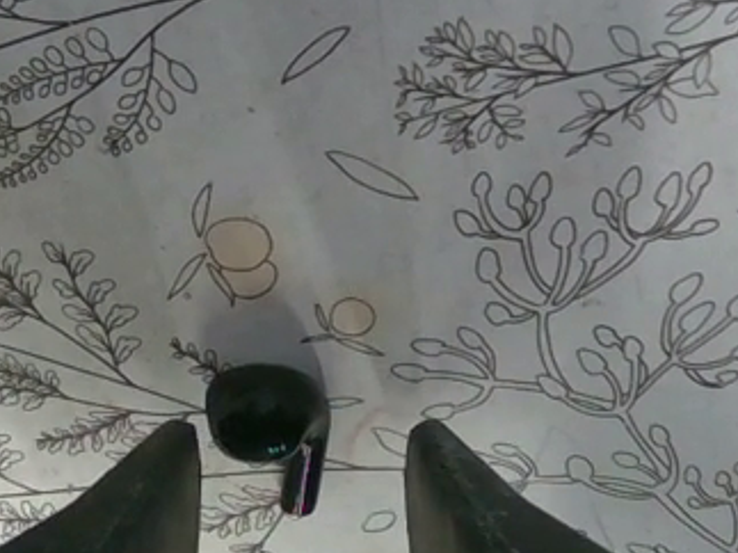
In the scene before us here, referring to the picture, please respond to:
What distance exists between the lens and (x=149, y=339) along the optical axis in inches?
5.89

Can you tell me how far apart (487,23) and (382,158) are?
0.022 metres

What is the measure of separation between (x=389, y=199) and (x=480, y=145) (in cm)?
1.5

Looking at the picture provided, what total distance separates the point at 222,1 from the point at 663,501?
10.8cm

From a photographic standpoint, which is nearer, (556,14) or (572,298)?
(556,14)

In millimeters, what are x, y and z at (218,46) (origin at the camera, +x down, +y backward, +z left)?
(-29, -128, 20)

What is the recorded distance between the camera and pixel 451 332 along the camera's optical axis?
150 mm

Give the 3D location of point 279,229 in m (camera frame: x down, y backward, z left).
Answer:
(-0.007, -0.141, 0.013)

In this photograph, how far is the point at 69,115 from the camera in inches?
5.18

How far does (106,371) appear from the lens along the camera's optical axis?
0.152 metres

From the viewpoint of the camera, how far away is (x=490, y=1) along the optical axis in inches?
4.95

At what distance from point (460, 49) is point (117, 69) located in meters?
0.044

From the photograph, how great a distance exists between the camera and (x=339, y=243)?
142 mm

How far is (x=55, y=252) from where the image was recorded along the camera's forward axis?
14.2 centimetres

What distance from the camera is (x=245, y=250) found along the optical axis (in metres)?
0.142

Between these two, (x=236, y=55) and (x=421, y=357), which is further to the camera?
(x=421, y=357)

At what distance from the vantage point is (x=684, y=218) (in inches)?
5.57

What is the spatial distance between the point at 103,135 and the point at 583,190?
66 mm

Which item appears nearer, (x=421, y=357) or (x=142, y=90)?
(x=142, y=90)

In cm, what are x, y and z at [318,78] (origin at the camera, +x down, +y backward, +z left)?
(-2.6, -13.0, 0.7)

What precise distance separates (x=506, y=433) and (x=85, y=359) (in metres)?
0.068
